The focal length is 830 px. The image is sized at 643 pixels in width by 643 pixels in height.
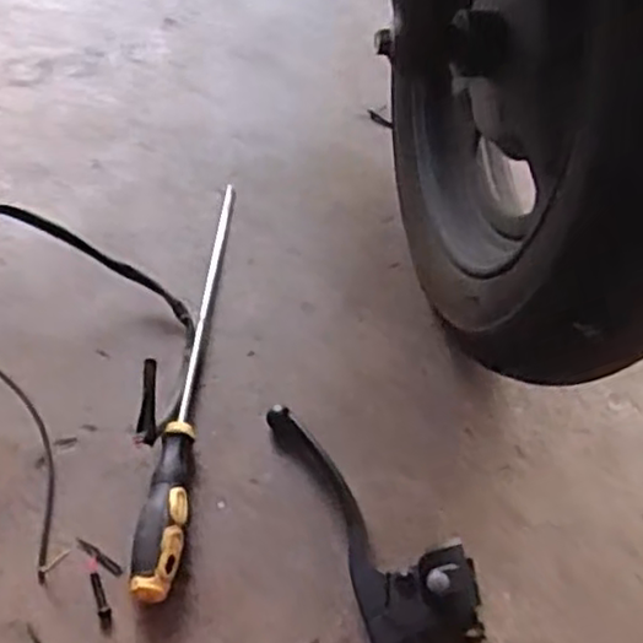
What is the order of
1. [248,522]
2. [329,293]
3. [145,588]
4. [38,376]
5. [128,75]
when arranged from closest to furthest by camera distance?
1. [145,588]
2. [248,522]
3. [38,376]
4. [329,293]
5. [128,75]

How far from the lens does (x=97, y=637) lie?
47.7 cm

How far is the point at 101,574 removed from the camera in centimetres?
49.4

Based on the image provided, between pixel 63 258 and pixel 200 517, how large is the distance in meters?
0.25

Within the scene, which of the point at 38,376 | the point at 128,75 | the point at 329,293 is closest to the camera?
the point at 38,376

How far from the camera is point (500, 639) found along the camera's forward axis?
19.25 inches

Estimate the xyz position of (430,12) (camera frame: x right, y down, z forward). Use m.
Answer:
(0.071, -0.203, 0.546)

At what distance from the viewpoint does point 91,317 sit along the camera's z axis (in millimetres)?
610

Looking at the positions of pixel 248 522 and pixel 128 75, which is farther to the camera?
pixel 128 75

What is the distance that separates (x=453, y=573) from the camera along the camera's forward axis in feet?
1.50

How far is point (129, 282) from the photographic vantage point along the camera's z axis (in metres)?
0.63

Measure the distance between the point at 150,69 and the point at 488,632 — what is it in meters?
0.59

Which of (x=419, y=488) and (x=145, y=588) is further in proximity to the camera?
(x=419, y=488)

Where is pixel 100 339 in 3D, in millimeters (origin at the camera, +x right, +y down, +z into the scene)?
(-160, 13, 598)

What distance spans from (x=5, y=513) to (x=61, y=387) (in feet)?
0.32

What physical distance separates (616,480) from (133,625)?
1.058 ft

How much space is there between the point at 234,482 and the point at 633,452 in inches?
10.66

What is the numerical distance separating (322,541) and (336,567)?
0.062 ft

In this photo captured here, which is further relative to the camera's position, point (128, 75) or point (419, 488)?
point (128, 75)

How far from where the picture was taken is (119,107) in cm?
75.4

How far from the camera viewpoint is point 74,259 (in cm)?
64.2

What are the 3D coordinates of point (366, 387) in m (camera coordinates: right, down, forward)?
(0.032, 0.046, 0.593)

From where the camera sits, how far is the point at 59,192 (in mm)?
684
